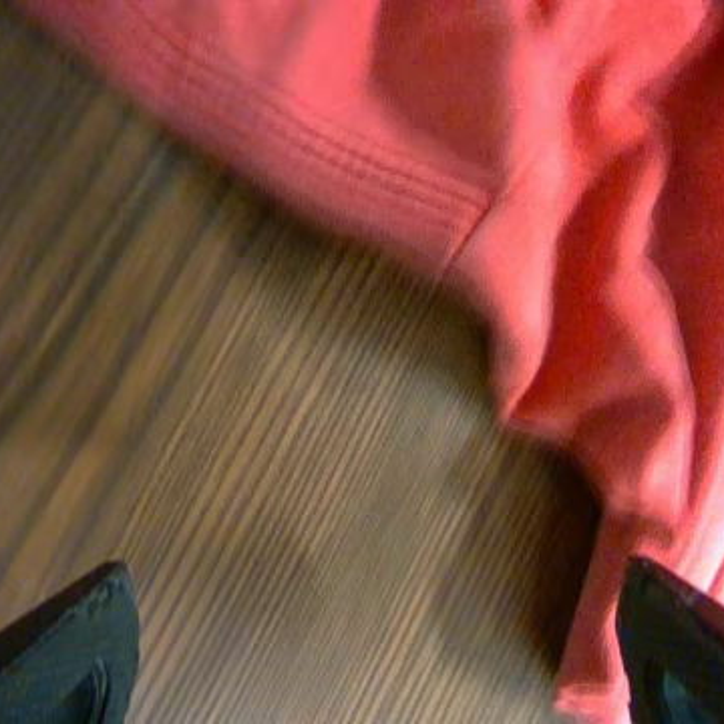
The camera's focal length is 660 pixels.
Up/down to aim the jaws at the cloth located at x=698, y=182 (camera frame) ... Up
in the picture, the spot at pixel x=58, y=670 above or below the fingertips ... Below
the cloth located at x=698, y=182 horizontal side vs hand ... Right
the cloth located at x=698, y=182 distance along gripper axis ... 82 millimetres
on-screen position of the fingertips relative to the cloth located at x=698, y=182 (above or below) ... Below
